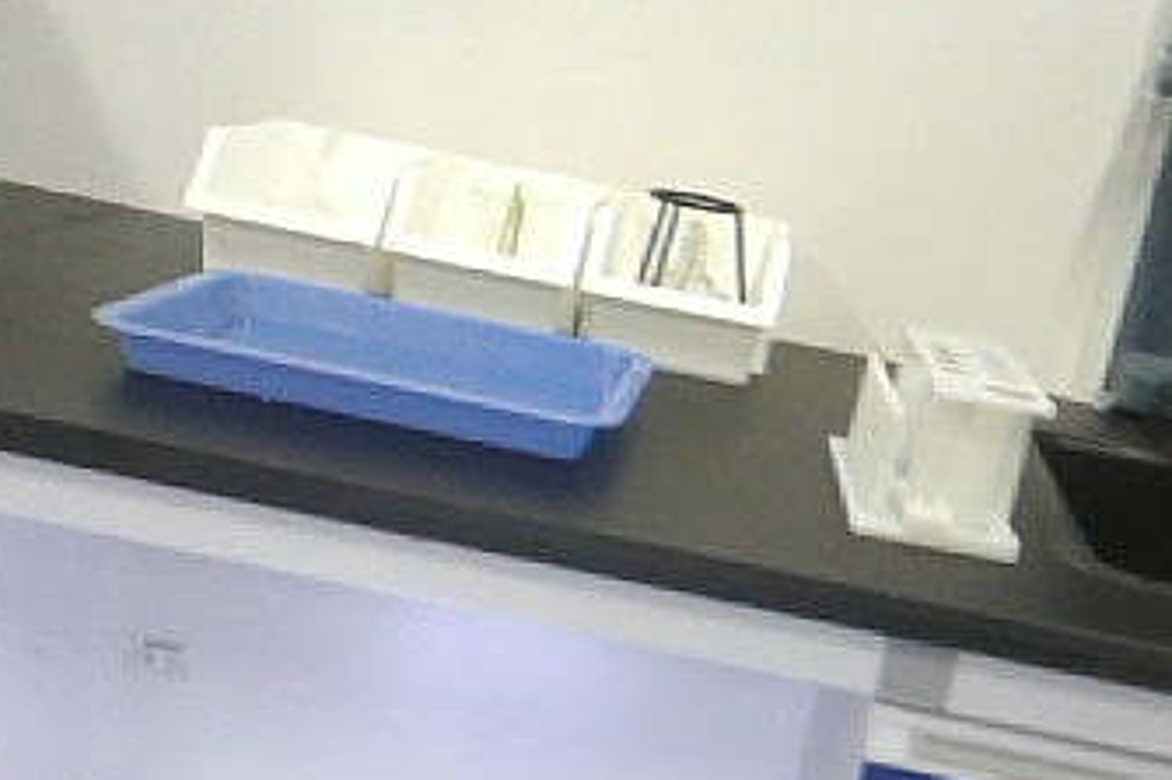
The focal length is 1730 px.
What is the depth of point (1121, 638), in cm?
91.1
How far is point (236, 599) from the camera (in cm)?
135.3
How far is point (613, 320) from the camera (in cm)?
134.9
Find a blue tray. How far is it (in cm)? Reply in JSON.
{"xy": [435, 355], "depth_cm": 123.9}
